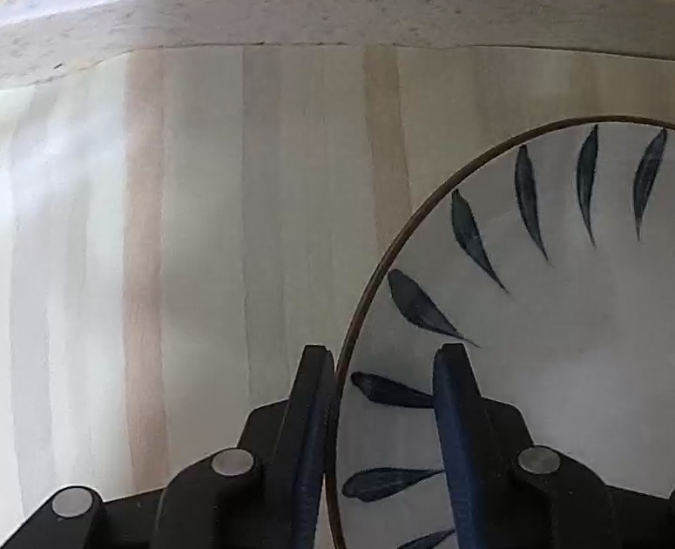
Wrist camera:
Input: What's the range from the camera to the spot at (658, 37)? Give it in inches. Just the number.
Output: 7.2
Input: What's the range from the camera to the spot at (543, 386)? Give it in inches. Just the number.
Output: 5.9
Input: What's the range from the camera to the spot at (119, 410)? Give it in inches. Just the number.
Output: 6.3
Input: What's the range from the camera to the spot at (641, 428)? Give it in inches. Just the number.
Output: 5.9
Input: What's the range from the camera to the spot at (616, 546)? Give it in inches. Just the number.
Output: 2.3
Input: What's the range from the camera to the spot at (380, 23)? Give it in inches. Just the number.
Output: 7.0
